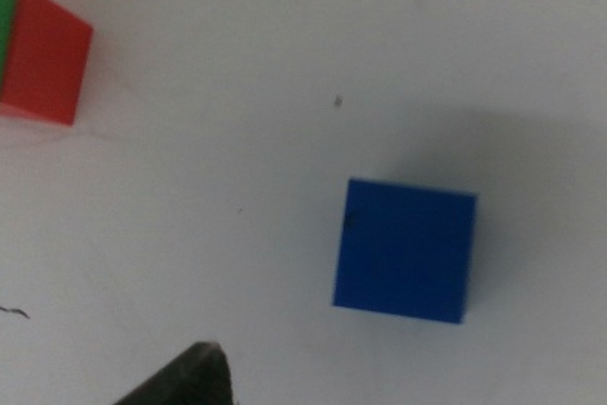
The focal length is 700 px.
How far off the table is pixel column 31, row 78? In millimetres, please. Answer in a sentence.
Relative to the table, the height of pixel column 31, row 78 is 38 mm.
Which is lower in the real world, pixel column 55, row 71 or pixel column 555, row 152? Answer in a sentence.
Of pixel column 55, row 71 and pixel column 555, row 152, pixel column 555, row 152 is lower.
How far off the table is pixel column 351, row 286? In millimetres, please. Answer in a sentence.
Relative to the table, the height of pixel column 351, row 286 is 58 mm.
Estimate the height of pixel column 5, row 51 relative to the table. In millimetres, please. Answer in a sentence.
Measured up from the table, pixel column 5, row 51 is at 53 mm.
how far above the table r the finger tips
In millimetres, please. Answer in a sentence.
The tool tip's height over the table is 192 mm.
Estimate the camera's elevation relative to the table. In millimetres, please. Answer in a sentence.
The camera is 312 mm above the table.
